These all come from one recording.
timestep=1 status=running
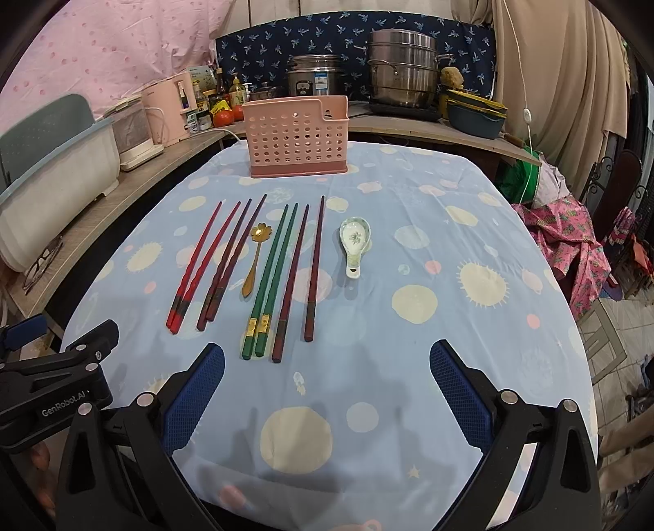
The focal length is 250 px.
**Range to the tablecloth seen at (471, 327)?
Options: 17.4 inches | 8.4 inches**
8.4 inches

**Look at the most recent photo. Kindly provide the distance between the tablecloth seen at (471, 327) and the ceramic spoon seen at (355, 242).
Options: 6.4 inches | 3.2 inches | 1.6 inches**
6.4 inches

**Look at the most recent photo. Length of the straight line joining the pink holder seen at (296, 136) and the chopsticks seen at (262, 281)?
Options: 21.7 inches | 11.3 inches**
11.3 inches

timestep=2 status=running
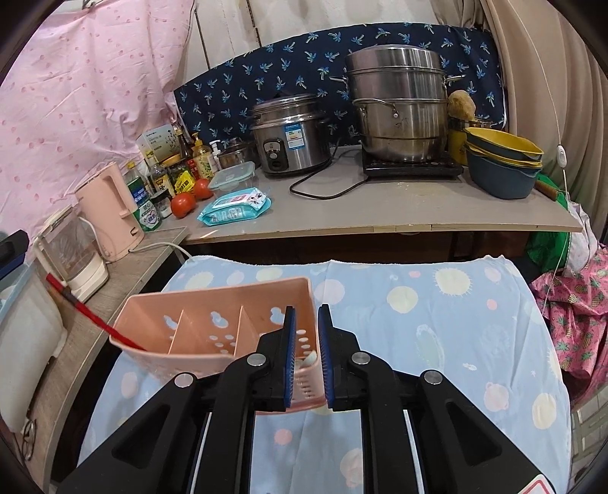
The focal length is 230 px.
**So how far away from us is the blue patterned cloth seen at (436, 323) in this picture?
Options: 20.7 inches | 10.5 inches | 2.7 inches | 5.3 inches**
10.5 inches

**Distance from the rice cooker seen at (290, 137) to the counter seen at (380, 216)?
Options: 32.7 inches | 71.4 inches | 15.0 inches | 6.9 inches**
15.0 inches

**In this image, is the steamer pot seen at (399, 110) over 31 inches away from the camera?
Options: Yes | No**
No

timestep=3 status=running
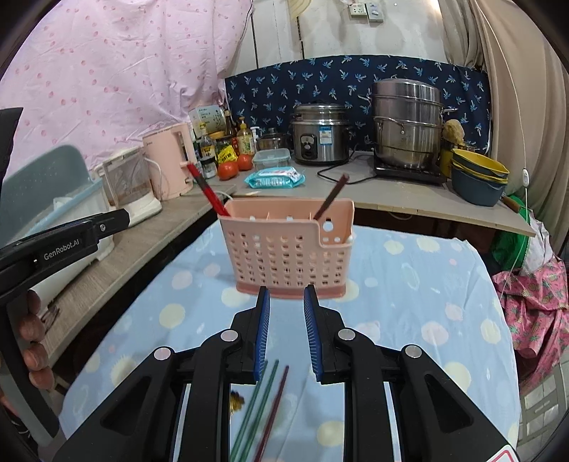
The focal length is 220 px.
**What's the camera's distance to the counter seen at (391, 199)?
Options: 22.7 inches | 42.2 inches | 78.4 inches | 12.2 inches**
22.7 inches

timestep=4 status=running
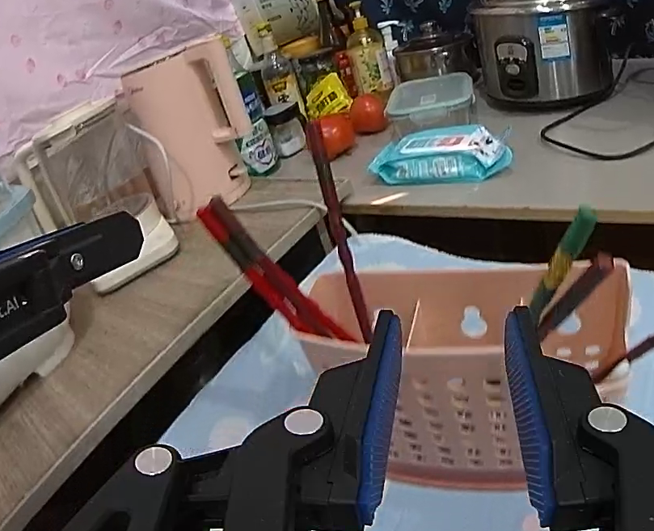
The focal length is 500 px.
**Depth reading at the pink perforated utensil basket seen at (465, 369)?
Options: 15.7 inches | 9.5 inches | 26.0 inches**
9.5 inches

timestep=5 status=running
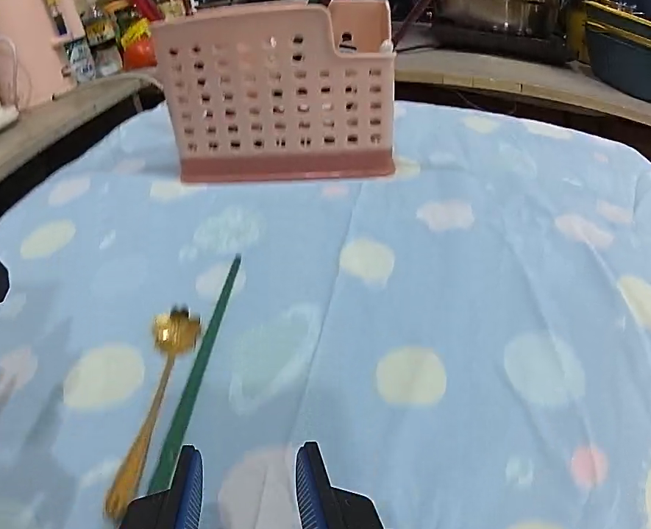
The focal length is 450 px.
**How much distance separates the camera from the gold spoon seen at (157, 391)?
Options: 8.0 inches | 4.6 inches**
8.0 inches

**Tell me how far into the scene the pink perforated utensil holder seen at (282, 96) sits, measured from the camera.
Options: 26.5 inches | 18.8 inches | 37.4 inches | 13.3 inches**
13.3 inches

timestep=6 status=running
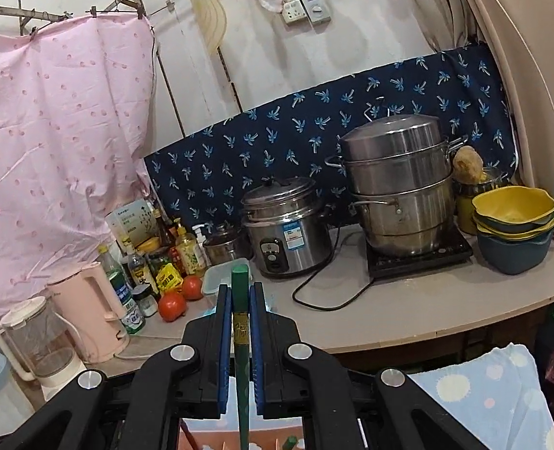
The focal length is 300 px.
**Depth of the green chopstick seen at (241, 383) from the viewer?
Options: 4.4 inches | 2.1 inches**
4.4 inches

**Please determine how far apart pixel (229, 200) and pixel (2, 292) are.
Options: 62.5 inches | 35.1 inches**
35.1 inches

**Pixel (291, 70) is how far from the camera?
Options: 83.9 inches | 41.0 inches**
41.0 inches

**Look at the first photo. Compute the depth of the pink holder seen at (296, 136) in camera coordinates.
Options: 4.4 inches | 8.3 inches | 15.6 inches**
15.6 inches

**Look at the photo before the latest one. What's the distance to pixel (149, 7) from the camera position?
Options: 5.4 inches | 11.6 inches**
11.6 inches

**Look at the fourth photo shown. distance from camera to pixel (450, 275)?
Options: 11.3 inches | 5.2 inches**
11.3 inches

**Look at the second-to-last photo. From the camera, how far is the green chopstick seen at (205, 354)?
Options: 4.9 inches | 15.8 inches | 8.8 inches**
8.8 inches

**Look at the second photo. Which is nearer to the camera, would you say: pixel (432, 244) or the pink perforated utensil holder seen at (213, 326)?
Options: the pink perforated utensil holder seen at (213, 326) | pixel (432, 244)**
the pink perforated utensil holder seen at (213, 326)

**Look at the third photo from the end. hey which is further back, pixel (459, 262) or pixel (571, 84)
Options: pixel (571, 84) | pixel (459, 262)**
pixel (571, 84)

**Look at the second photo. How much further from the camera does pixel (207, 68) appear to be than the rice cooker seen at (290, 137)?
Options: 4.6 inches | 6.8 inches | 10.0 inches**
6.8 inches

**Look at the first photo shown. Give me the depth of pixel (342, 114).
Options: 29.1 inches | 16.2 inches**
16.2 inches

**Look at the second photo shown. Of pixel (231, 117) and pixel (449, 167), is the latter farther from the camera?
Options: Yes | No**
No

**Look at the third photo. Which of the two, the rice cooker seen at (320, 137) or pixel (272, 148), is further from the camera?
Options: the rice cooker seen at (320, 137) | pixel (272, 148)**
pixel (272, 148)

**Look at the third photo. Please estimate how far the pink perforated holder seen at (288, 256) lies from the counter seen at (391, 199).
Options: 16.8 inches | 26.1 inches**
16.8 inches

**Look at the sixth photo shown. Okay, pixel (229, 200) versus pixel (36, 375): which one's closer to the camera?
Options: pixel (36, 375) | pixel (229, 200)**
pixel (36, 375)

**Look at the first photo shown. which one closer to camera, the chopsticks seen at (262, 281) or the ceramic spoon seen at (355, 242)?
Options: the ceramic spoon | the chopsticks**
the chopsticks

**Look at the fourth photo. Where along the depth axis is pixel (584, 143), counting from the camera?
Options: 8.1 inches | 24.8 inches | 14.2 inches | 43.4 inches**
24.8 inches

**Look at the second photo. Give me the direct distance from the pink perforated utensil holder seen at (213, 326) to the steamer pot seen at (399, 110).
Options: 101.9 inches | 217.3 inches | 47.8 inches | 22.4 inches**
22.4 inches

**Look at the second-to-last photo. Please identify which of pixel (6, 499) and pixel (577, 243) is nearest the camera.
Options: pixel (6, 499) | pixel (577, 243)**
pixel (6, 499)

